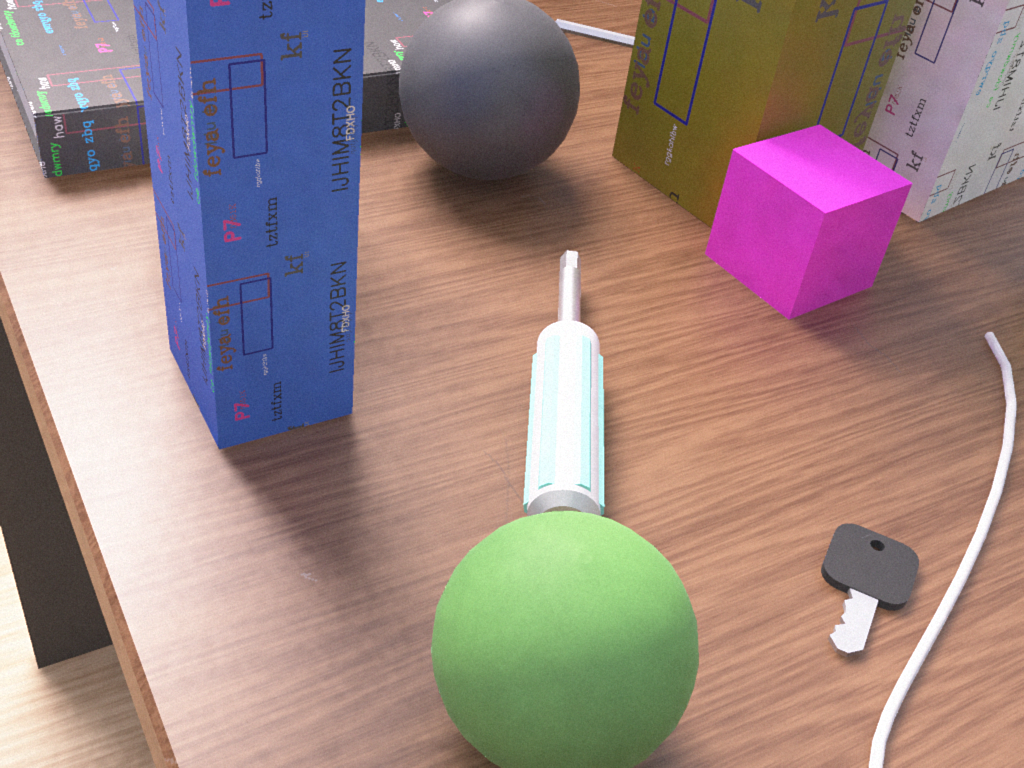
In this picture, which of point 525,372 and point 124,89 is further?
point 124,89

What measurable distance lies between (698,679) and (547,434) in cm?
7.5

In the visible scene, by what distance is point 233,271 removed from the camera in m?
0.280

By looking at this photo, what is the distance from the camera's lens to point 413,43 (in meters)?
0.408

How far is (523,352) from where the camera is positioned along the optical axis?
1.192ft

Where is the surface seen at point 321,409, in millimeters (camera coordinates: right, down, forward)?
(-54, 7, 325)

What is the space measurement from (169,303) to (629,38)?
29.8 centimetres

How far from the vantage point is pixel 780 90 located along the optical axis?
1.278ft

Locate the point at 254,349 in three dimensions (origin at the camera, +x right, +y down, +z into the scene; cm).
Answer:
(-6.7, -0.9, 29.9)

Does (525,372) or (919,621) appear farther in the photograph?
(525,372)

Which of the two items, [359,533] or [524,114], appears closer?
[359,533]

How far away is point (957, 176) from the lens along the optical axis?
448mm

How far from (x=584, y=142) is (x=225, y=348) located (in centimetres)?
22.2

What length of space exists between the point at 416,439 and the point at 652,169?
174mm

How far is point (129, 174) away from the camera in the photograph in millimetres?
414

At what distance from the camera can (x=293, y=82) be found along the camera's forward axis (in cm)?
25.6

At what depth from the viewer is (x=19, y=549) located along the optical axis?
3.429 feet
